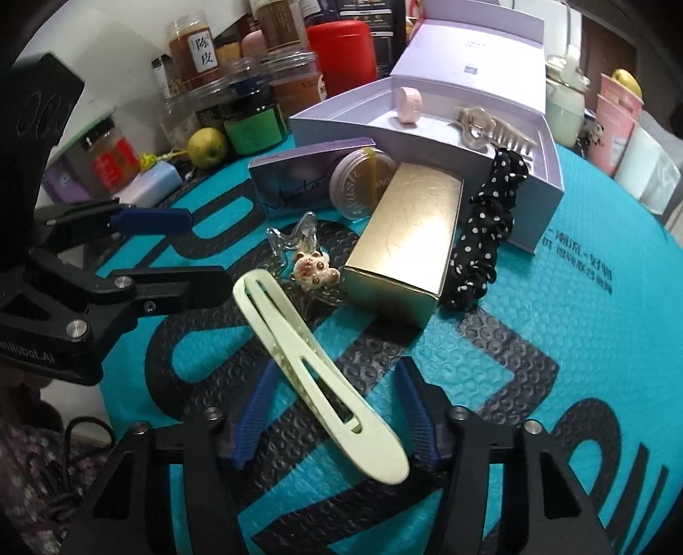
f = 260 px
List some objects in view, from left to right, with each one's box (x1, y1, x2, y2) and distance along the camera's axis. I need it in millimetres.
yellow green fruit: [187, 128, 229, 169]; 260 mm
purple box: [249, 137, 375, 218]; 176 mm
clear bear hair claw: [262, 212, 345, 320]; 128 mm
round pink compact: [330, 147, 397, 221]; 163 mm
gold box: [344, 163, 463, 328]; 114 mm
round pink compact: [395, 87, 423, 124]; 244 mm
black polka dot scrunchie: [441, 148, 528, 310]; 120 mm

